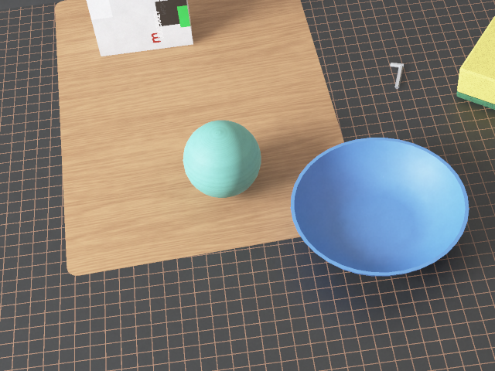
When the hex key @ (399,73) and the ball @ (222,158) are compared by distance to the camera, the closer is the ball.
The Euclidean distance from the hex key @ (399,73) to the spot at pixel (117,86) measures 281 millimetres.
The actual distance between the ball @ (222,158) and the bowl @ (379,206) is close to 144 millimetres.
Straight-line distance, the spot at pixel (400,65) to the spot at pixel (356,143): 141 millimetres.
The distance from the camera to the bowl @ (379,206) is 839 millimetres.
The image puts the spot at pixel (400,65) at a depth of 951 millimetres.
In camera coordinates, the spot at pixel (3,178) has a depth of 900 millimetres.
The camera's distance to the spot at pixel (411,183) comes out to 844 millimetres.
